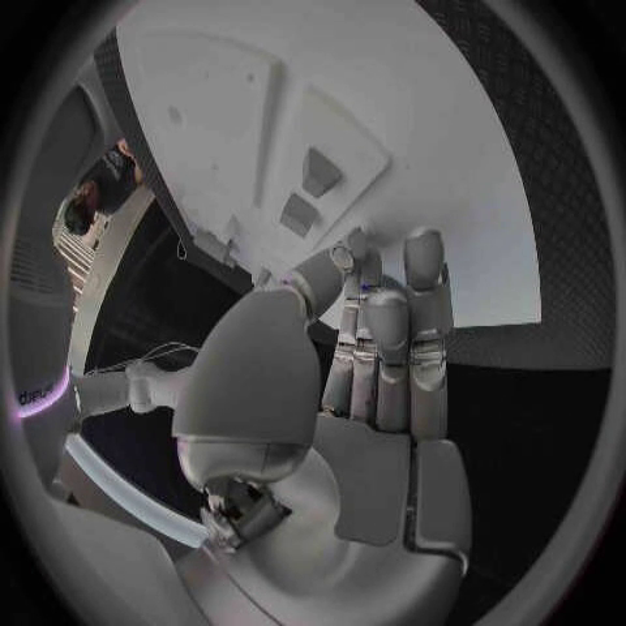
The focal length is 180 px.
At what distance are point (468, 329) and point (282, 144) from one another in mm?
224

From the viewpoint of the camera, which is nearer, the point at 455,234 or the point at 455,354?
the point at 455,234

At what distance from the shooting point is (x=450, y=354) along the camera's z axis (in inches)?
9.01

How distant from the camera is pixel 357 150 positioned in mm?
71

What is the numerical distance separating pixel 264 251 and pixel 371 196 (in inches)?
6.21

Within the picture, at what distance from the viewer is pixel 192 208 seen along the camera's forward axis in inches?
7.29

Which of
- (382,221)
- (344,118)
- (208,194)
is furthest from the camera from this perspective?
(208,194)

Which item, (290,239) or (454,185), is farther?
(290,239)

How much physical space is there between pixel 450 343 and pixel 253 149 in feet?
0.907

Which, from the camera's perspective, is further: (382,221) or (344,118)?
(382,221)

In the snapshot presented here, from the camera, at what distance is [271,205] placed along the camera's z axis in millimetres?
137

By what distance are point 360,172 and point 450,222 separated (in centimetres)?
5.8

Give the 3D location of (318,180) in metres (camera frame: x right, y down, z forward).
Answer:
(0.001, -0.051, 0.077)

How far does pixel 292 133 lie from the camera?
0.242 ft

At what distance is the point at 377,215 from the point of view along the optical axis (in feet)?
0.347

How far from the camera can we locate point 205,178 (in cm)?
13.1

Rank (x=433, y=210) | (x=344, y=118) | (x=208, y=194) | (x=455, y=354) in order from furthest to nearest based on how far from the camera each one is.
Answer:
(x=455, y=354), (x=208, y=194), (x=433, y=210), (x=344, y=118)

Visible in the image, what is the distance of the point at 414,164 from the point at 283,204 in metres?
0.095

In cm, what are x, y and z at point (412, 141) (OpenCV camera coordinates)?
(4.5, -6.4, 6.1)

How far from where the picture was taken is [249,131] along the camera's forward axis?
0.079 metres

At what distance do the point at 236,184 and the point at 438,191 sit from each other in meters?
0.147

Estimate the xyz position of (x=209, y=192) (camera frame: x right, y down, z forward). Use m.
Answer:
(-0.111, -0.101, 0.148)

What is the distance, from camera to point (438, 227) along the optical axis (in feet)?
0.291
